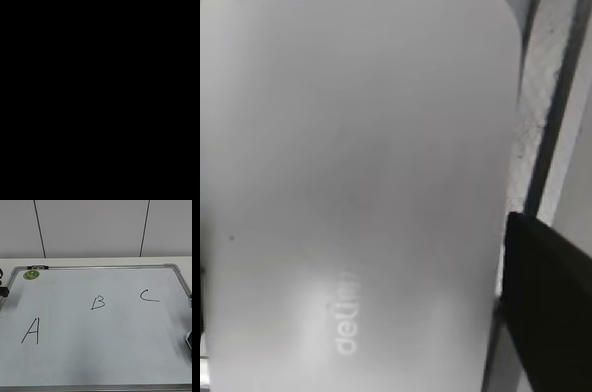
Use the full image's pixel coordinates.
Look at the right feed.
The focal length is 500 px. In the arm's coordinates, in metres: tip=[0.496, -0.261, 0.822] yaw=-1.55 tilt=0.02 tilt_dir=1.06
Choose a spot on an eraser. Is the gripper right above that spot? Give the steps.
Eraser: pixel (353, 120)
Going straight down, the gripper lands at: (355, 249)
Error right in the picture: about 0.000 m
Error up in the picture: about 0.037 m
Picture right, in the arm's axes = (cos(yaw), sin(yaw)) = (cos(-1.55), sin(-1.55)) = (0.021, -1.000)
Picture up, in the arm's axes = (-sin(yaw), cos(yaw)) = (1.000, 0.021)
Move = error right * picture right + error up * picture up = 0.000 * (0.021, -1.000) + 0.037 * (1.000, 0.021) = (0.037, 0.001) m
Goal = tip + move = (0.496, -0.261) + (0.037, 0.001) = (0.533, -0.260) m
Distance to move = sqrt(0.037^2 + 0.001^2) = 0.037 m
Lined up (within 0.02 m)? 0.037 >= 0.02, so no
